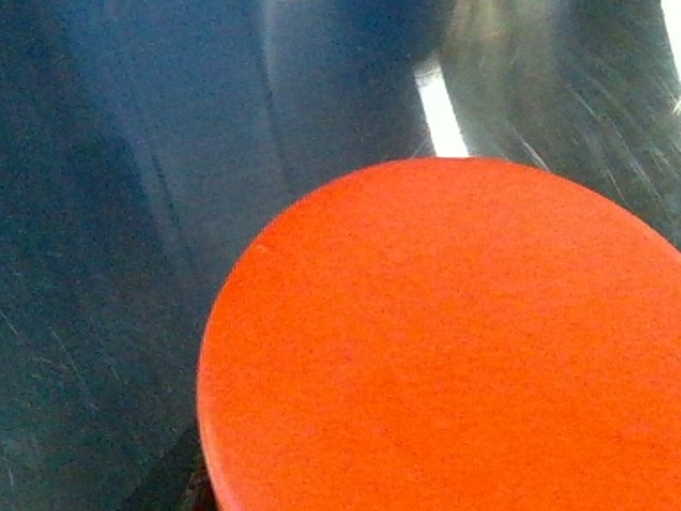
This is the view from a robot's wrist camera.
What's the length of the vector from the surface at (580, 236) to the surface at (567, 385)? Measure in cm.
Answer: 1.4 cm.
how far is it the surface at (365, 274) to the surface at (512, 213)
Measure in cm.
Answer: 1.5 cm.
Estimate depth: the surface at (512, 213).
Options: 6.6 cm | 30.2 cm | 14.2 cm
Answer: 6.6 cm
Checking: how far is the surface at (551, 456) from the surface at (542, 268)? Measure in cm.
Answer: 1.6 cm.
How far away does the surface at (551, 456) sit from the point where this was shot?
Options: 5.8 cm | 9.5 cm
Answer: 5.8 cm
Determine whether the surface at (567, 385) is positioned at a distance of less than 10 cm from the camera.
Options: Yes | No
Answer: Yes
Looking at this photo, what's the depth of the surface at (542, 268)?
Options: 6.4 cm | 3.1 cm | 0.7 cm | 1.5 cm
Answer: 6.4 cm
